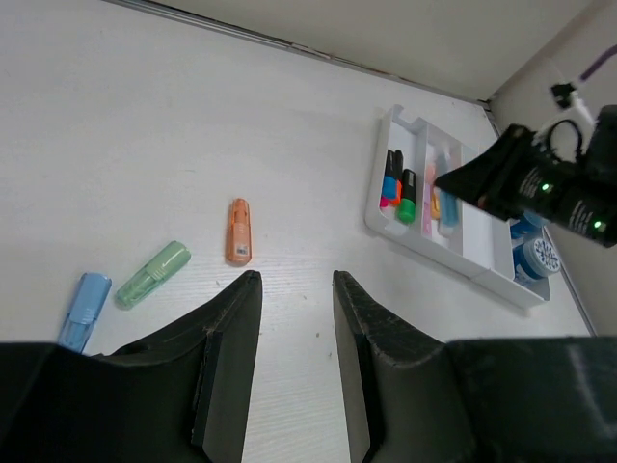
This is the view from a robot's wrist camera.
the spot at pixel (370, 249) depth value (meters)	0.532
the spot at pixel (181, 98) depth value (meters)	0.502
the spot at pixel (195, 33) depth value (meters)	0.570
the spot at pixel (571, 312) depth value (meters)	0.684
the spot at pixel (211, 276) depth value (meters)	0.413
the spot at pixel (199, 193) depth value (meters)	0.450
